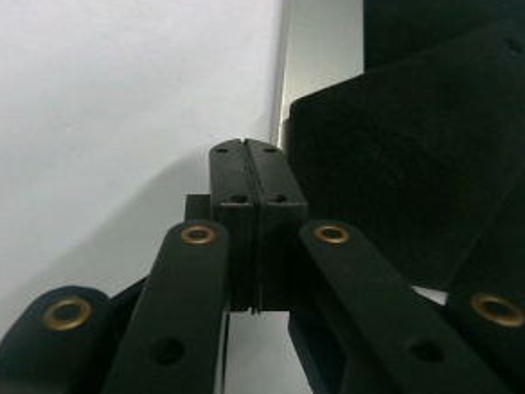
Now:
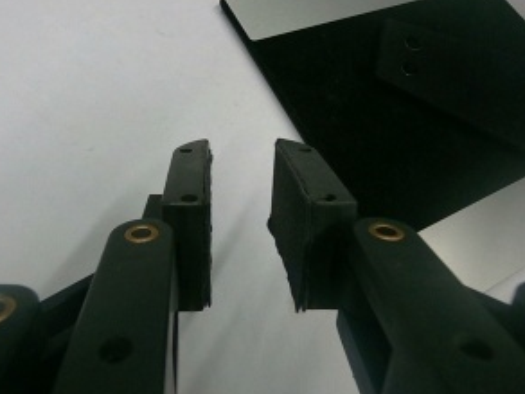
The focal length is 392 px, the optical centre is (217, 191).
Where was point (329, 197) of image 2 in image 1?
on the gripper
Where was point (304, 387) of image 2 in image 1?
out of view
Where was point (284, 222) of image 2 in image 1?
on the gripper
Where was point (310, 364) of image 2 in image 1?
out of view
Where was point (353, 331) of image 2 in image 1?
on the gripper
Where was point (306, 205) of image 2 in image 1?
on the gripper
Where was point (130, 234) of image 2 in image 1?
on the gripper
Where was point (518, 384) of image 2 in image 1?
on the gripper
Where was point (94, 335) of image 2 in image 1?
on the gripper
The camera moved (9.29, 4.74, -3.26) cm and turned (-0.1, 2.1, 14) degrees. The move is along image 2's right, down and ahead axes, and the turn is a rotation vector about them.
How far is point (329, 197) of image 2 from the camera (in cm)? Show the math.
In image 1: it moves with the camera, so can't triangulate
Depth ≈ 8.4 cm
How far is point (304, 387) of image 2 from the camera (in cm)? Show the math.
In image 1: out of view, so can't triangulate
Depth ≈ 11.9 cm
